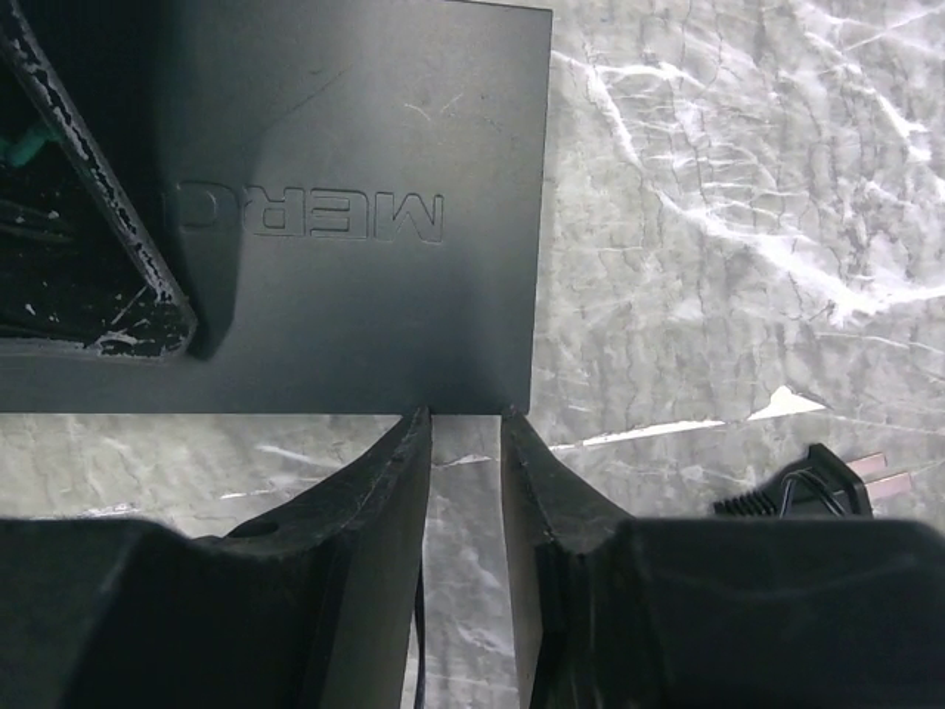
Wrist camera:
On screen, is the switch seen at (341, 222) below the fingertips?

No

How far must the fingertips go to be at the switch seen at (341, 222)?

About 5.8 centimeters

